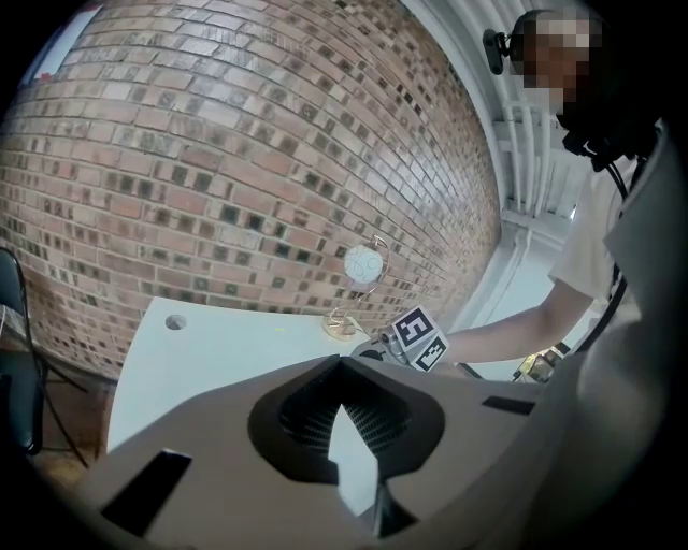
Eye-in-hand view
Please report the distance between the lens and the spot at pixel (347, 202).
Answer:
22 in
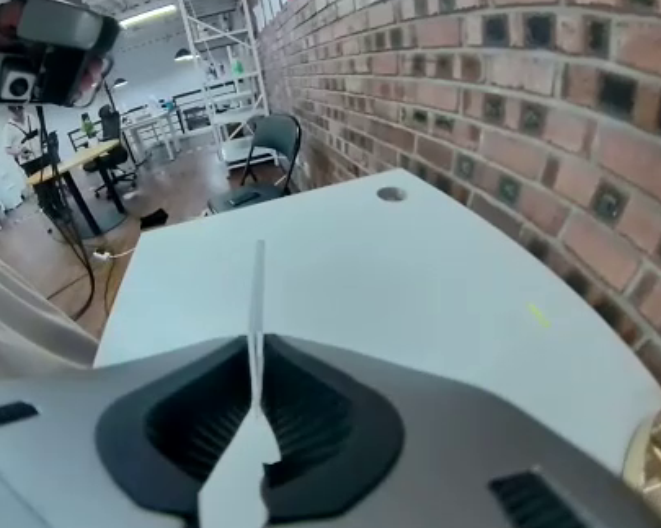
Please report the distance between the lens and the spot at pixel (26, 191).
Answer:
69 in
